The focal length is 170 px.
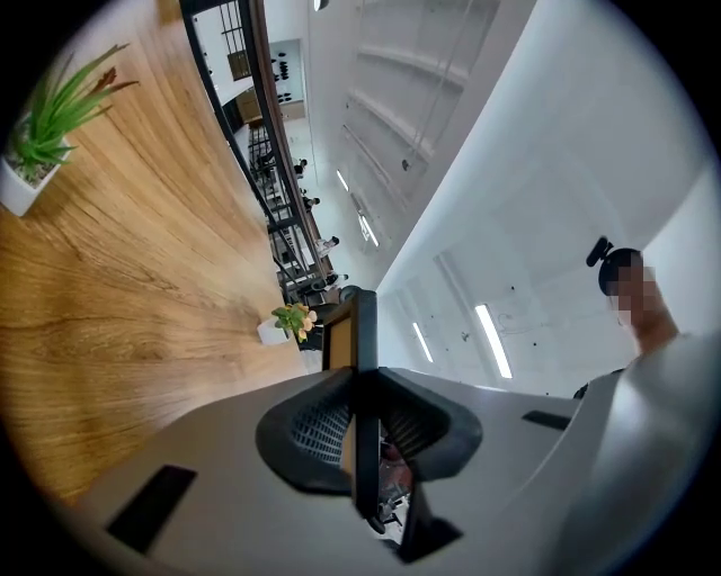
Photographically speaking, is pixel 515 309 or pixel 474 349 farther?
pixel 474 349

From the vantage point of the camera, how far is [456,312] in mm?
3453

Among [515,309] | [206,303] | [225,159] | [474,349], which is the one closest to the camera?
[206,303]

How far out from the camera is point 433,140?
7.132 ft

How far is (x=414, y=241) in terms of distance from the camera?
230.0 centimetres

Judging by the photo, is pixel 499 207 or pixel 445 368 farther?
pixel 445 368

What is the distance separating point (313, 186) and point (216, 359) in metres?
6.580

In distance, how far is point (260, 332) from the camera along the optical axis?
14.99 inches

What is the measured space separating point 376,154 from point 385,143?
54.5 cm

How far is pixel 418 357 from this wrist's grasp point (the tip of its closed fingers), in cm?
610.2

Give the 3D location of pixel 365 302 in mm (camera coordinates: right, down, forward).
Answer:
(3, 10, 110)

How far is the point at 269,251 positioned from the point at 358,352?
2.664ft

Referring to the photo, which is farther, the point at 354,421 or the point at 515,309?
the point at 515,309

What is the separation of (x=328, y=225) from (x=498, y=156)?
498.4 cm

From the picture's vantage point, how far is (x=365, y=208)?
5.363m

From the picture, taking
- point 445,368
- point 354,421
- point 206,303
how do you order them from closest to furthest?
point 354,421
point 206,303
point 445,368

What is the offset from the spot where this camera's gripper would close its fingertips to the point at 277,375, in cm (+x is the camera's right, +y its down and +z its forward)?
(-22.7, 18.2, 28.3)

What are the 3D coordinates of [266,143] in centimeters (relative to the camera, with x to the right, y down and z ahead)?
(-231.1, -351.0, 311.4)

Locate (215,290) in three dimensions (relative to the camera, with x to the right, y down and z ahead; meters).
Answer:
(-0.270, 0.008, 0.261)

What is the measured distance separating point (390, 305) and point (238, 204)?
5.344m

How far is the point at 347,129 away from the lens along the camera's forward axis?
4.401 m

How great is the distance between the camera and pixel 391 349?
17.382 ft

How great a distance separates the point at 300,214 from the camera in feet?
3.542

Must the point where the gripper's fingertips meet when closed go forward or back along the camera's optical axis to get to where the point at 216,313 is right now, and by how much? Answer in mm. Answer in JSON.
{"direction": "forward", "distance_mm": 135}

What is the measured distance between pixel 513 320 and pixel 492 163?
7.820ft

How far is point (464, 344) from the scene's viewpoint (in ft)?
11.347

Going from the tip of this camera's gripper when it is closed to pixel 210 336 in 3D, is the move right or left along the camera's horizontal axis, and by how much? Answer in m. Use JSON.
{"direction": "left", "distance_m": 0.242}
